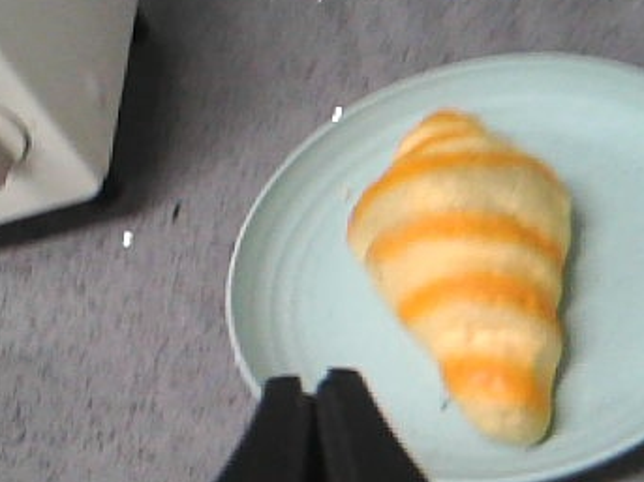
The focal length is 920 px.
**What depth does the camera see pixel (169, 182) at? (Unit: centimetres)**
Seen from the camera, pixel (169, 182) lies at a depth of 46.6 centimetres.

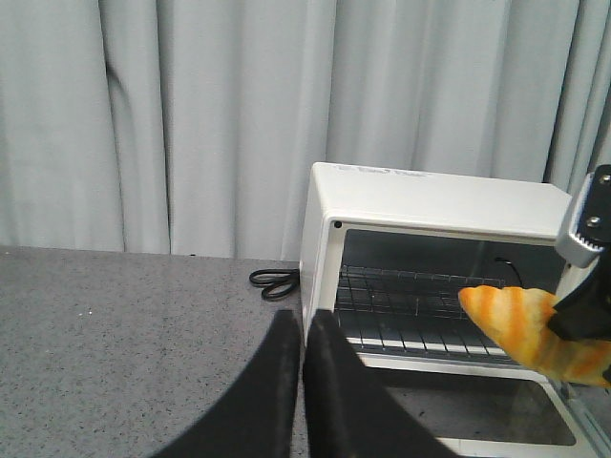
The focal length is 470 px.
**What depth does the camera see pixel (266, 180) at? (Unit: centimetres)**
Seen from the camera, pixel (266, 180) lies at a depth of 75.3 centimetres.

